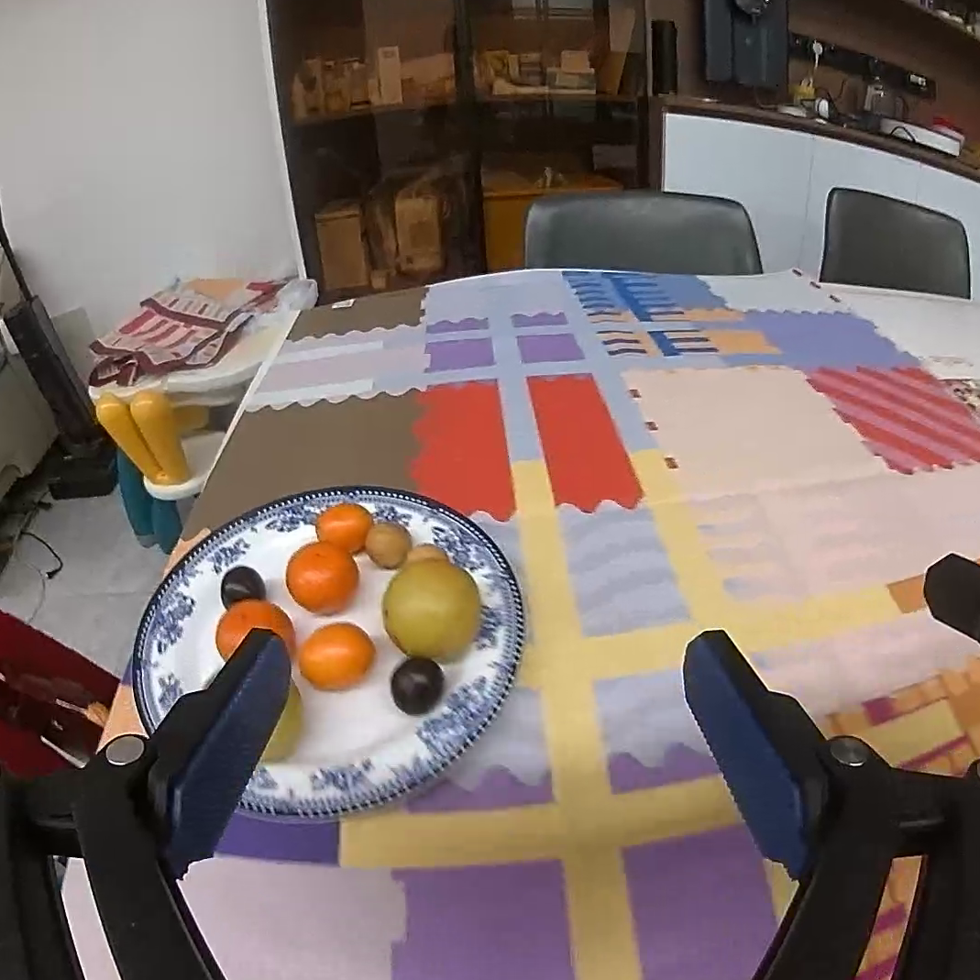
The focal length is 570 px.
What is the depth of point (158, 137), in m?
1.18
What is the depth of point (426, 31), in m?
0.98
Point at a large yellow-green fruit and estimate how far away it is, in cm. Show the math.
Location: (429, 604)
Opposite edges: (382, 610), (479, 610)
Span in pixels = 479 - 382 = 97 px
Actual span ≈ 4.5 cm
Distance = focal length · actual span / span in pixels = 570 · 4.5 / 97 = 26.4 cm
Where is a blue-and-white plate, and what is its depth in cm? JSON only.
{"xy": [363, 753], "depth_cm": 22.7}
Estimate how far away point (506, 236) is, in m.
1.22
